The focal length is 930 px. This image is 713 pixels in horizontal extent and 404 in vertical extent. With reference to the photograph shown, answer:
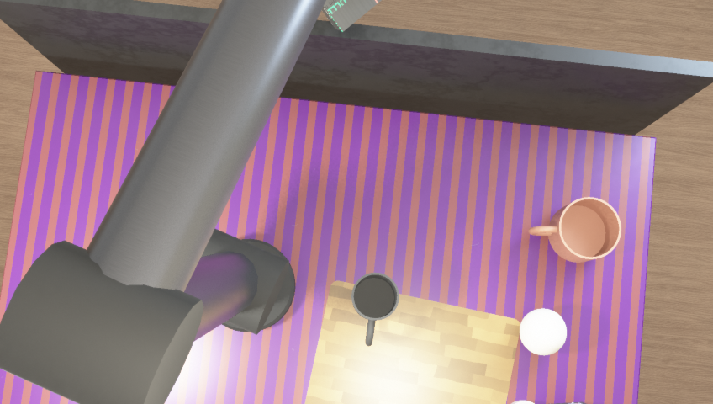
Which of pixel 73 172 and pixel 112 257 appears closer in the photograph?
pixel 112 257

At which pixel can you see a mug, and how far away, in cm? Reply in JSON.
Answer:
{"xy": [583, 230], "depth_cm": 138.0}

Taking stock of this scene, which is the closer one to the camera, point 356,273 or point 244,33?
point 244,33

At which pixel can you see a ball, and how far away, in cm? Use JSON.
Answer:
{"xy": [542, 332], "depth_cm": 129.8}

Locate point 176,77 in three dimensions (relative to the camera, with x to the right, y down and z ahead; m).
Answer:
(-0.294, -0.204, 1.513)

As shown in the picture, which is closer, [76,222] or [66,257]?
[66,257]

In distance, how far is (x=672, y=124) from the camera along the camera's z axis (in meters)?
2.326

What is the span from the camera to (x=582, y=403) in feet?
4.355

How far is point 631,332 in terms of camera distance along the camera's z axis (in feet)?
4.476

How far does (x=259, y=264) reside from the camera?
115.0cm

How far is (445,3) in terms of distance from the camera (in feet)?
7.764

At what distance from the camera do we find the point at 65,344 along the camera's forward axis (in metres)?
0.625

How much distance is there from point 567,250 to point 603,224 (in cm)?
10.5

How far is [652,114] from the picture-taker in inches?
55.74

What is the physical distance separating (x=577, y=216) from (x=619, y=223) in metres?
0.085

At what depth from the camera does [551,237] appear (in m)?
1.365

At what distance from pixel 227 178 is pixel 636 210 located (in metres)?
0.853

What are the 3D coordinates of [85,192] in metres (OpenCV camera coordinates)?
(-0.407, -0.015, 1.391)

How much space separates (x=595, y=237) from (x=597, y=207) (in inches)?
2.02
